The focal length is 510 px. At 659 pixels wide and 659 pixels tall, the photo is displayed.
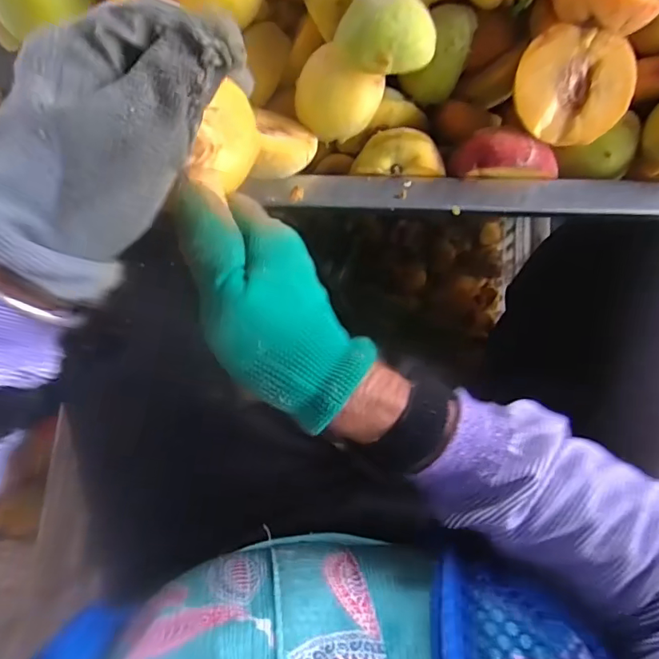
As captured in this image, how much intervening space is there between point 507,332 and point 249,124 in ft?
1.01

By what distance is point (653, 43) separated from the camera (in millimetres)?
315

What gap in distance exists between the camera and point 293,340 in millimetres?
215

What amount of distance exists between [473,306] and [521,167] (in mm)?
277

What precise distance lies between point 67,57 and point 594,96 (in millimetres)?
280

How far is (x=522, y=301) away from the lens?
1.454ft

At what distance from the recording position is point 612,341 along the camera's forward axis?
1.261ft

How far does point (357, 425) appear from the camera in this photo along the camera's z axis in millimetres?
229

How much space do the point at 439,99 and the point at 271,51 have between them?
116 millimetres

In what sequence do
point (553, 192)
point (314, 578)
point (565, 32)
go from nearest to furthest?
point (314, 578)
point (565, 32)
point (553, 192)

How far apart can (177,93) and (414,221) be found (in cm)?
45.0

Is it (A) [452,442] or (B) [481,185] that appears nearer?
(A) [452,442]

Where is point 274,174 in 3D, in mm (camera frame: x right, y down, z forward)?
(-34, -97, 317)

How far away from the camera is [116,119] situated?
183mm

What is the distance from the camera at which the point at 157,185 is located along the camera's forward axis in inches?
7.78

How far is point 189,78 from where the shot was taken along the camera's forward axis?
0.19m

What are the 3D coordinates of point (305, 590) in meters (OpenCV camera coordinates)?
(-0.011, 0.121, 0.235)

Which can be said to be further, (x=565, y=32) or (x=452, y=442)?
(x=565, y=32)

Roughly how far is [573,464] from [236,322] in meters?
0.17

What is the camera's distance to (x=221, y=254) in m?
0.22

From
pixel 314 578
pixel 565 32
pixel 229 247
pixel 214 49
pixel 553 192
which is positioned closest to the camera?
pixel 214 49

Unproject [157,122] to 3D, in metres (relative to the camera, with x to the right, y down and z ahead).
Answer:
(-0.064, -0.077, 0.187)

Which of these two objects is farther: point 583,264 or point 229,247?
point 583,264
